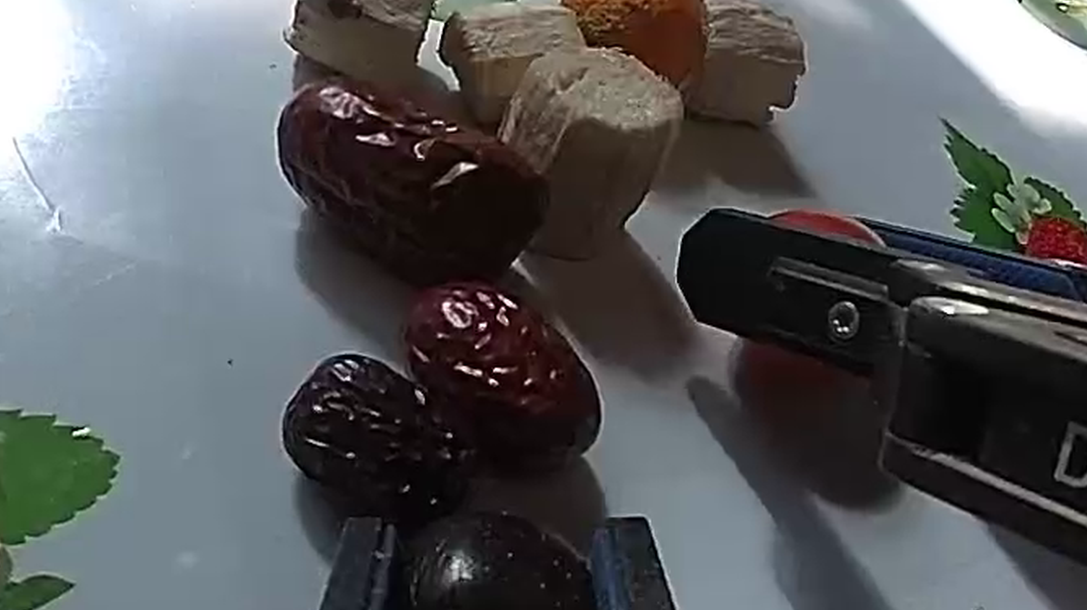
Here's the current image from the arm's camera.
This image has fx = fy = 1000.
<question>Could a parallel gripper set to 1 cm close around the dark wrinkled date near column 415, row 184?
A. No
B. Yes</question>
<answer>A.</answer>
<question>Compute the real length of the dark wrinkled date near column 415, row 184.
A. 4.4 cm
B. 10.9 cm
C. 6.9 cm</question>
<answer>A.</answer>
